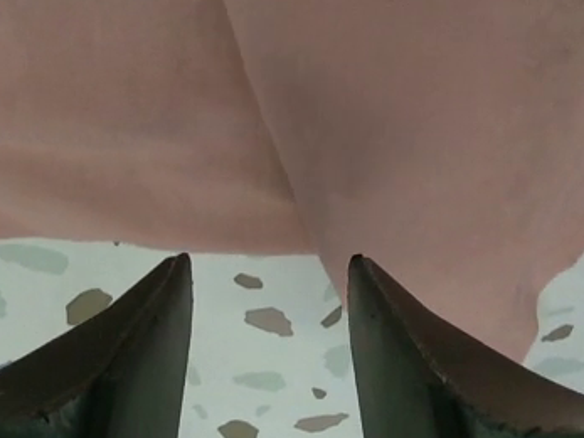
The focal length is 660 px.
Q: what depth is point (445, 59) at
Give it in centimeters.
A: About 17.0 centimeters from the camera.
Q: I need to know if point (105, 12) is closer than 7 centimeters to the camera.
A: Nope
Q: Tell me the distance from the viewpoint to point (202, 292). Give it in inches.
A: It's roughly 8.6 inches from the lens.
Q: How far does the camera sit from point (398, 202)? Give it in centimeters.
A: Roughly 20.1 centimeters from the viewpoint.
